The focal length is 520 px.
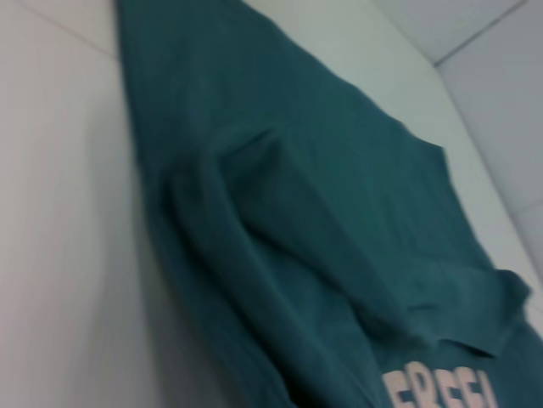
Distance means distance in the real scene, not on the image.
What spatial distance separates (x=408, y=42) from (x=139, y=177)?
86.5cm

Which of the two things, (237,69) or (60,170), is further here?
(237,69)

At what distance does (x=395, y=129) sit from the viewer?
62.7cm

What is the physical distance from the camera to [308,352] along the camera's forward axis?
24.4 centimetres

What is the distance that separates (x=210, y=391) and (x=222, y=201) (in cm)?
9.0

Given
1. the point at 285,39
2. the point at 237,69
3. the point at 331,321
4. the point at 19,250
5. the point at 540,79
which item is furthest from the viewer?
the point at 540,79

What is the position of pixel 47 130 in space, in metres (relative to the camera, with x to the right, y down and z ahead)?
(-0.096, -0.034, 0.230)

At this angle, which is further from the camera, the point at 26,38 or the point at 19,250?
the point at 26,38

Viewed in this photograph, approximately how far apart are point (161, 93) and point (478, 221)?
0.563 m

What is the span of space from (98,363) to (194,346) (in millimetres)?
47

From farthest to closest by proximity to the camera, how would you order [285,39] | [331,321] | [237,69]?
[285,39] → [237,69] → [331,321]

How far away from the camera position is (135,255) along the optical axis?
23.1 centimetres

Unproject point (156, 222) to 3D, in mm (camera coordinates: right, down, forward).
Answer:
(-52, 7, 246)

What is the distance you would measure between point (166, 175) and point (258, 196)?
0.184 ft

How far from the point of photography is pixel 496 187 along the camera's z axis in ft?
3.024

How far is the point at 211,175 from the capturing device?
0.268 metres

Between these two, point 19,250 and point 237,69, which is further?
point 237,69

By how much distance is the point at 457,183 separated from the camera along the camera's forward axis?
74.3 centimetres

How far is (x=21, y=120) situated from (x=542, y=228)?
0.836 metres

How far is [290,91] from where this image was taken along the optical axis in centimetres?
45.0

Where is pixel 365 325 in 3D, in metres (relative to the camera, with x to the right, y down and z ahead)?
(0.063, 0.075, 0.330)

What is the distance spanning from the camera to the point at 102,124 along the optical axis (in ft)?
0.847

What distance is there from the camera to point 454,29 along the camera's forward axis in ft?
3.324
